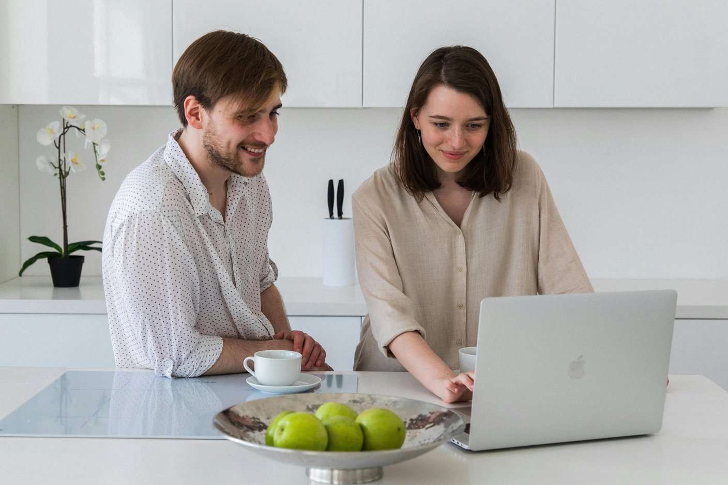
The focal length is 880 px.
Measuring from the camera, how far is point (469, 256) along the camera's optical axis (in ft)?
5.96

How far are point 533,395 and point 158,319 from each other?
71cm

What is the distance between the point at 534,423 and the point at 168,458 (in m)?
0.51

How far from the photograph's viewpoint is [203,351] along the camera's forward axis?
1628mm

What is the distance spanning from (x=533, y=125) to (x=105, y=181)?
4.97ft

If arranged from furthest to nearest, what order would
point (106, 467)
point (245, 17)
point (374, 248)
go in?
point (245, 17)
point (374, 248)
point (106, 467)

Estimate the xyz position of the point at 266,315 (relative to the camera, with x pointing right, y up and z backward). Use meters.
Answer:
(-0.22, -0.17, -2.02)

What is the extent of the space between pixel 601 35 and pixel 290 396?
6.08ft

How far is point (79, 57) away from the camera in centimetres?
273

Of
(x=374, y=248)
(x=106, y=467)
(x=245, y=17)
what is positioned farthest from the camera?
(x=245, y=17)

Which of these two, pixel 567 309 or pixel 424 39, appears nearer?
pixel 567 309

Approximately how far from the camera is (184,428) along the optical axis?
4.40ft

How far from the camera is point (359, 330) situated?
263cm

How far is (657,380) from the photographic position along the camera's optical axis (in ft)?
4.28

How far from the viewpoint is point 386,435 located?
1.09m

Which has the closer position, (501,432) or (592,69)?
(501,432)

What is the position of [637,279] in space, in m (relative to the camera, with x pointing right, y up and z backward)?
(0.95, -0.13, -3.09)

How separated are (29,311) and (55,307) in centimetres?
8

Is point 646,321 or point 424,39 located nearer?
point 646,321

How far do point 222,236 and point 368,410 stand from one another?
2.39ft

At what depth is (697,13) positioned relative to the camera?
2694 mm

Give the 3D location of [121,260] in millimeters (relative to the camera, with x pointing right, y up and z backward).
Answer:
(-438, -33, -1589)

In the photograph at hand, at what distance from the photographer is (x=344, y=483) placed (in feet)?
3.70
